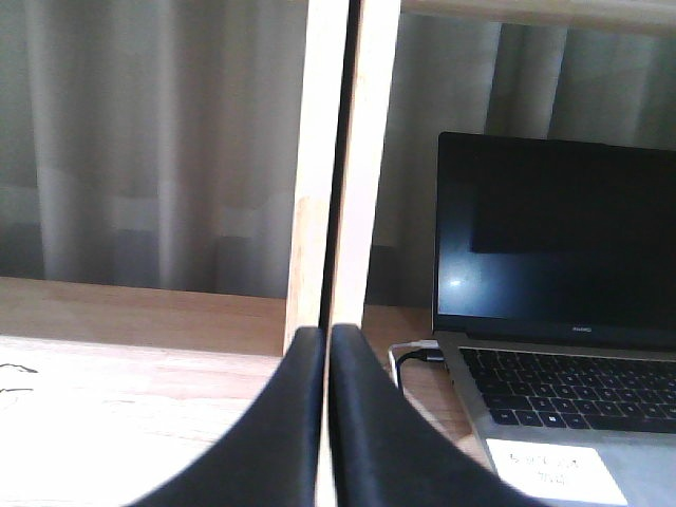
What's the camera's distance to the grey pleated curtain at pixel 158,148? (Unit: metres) 0.63m
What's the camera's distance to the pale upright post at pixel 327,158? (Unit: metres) 0.27m
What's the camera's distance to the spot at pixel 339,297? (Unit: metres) 0.27m
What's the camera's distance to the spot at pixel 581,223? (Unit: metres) 0.55m
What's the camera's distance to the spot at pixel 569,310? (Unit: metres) 0.54m
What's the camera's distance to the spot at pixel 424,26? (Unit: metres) 0.60m
